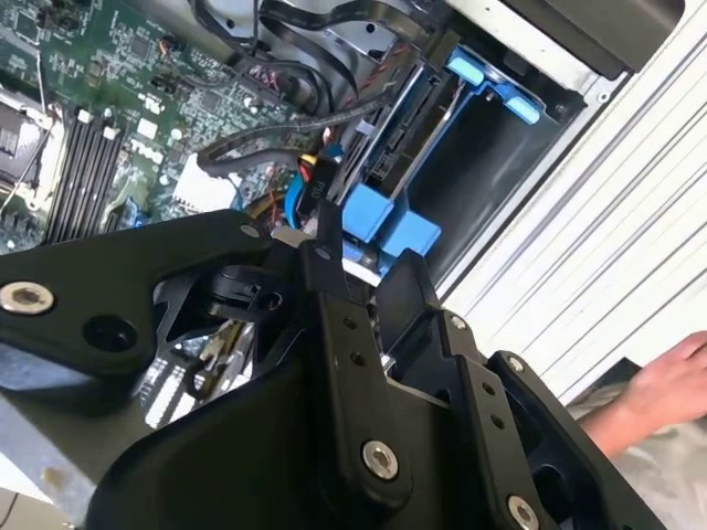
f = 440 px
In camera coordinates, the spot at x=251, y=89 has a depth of 324 millimetres.
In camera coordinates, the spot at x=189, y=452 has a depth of 61 millimetres.
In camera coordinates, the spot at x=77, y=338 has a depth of 64 millimetres.
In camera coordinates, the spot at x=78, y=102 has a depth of 338 millimetres.
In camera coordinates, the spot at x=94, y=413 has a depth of 65 millimetres.
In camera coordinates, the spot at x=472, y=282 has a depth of 421 millimetres.
